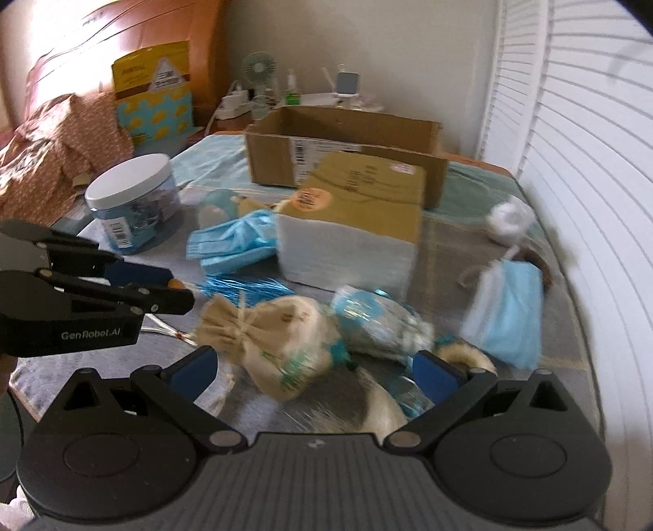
To bring the white-lidded jar to the middle of the view, should the image content be dragged left or right?
right
Suppose the white-lidded jar and a cup placed at the exact middle of the image trade positions. Which way does the white-lidded jar travel, left or right?
right
